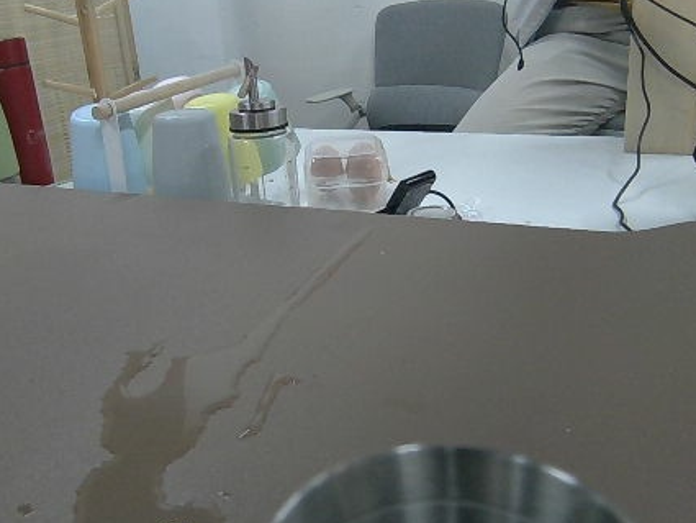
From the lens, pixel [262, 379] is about 36cm away.
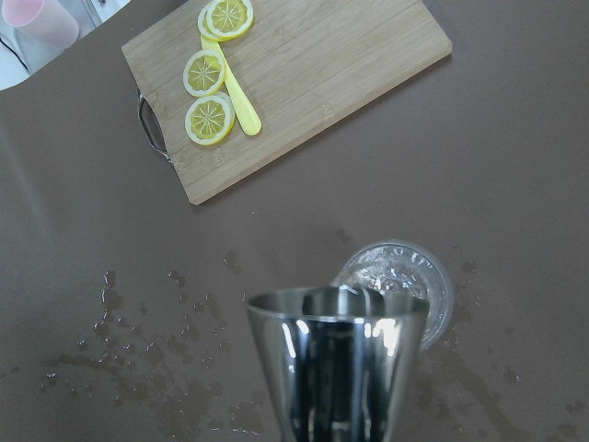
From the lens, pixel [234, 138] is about 49cm away.
